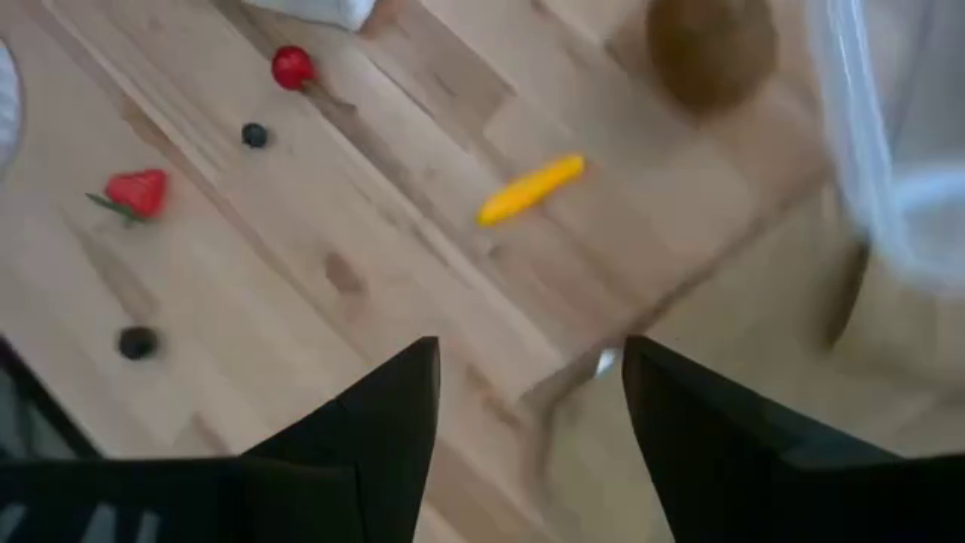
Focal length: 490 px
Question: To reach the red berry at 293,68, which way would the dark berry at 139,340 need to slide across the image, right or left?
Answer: Right

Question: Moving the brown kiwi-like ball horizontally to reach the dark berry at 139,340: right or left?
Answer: Left

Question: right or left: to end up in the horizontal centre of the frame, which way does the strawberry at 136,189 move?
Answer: Right

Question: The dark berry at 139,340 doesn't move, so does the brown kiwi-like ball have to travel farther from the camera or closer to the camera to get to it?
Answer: Farther

